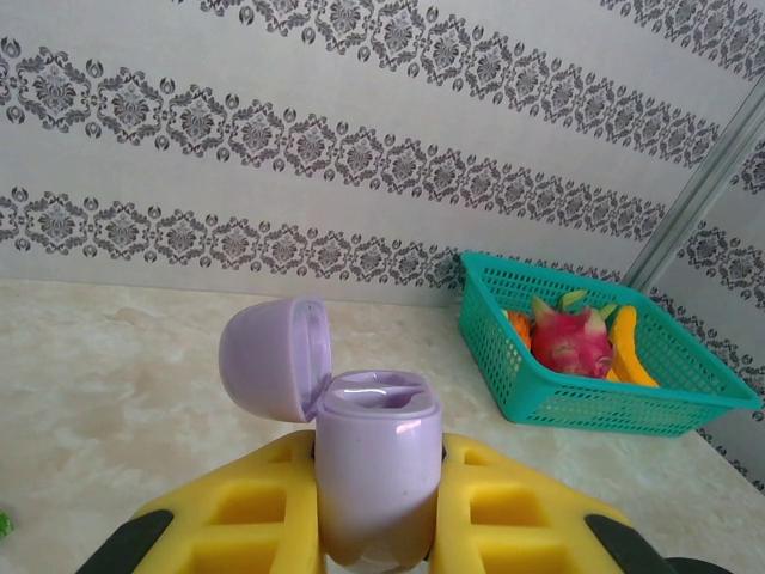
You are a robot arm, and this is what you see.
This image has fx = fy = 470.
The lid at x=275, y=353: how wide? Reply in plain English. The span of the lid at x=275, y=353 from edge to edge is 2.2 centimetres.
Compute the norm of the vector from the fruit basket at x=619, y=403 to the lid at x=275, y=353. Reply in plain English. The fruit basket at x=619, y=403 and the lid at x=275, y=353 sit about 55.7 centimetres from each other.
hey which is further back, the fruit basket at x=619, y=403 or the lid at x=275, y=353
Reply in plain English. Comparing the fruit basket at x=619, y=403 with the lid at x=275, y=353, the object at greater depth is the fruit basket.
